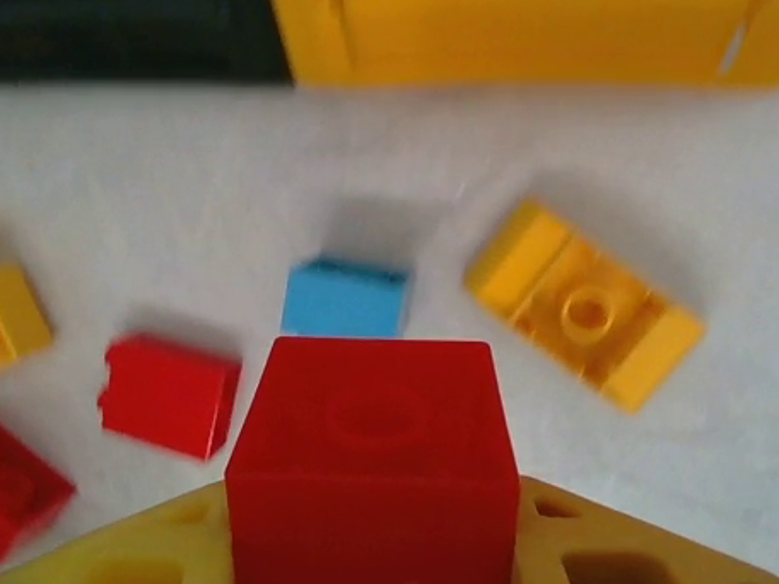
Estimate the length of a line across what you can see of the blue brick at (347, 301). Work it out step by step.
Physical size ≈ 3.3 cm
Edges: (287, 294), (406, 309)
Apparent size = √((406 - 287)² + (309 - 294)²) = 120 px
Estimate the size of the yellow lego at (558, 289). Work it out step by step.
Physical size ≈ 5.9 cm
Edges: (493, 241), (670, 371)
Apparent size = √((670 - 493)² + (371 - 241)²) = 220 px
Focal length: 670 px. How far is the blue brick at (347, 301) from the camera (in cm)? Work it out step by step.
Distance from the camera = focal length · physical size / apparent size = 670 · 3.3 / 120 = 18.4 cm
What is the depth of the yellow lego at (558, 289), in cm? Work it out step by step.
Distance from the camera = focal length · physical size / apparent size = 670 · 5.9 / 220 = 18.0 cm
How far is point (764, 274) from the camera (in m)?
0.189
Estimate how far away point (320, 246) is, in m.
0.212
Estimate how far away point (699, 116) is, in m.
0.188
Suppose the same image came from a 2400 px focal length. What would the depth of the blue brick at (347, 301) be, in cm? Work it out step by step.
Distance from the camera = focal length · physical size / apparent size = 2400 · 3.3 / 120 = 66.0 cm
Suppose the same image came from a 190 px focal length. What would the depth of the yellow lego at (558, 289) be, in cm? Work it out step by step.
Distance from the camera = focal length · physical size / apparent size = 190 · 5.9 / 220 = 5.1 cm
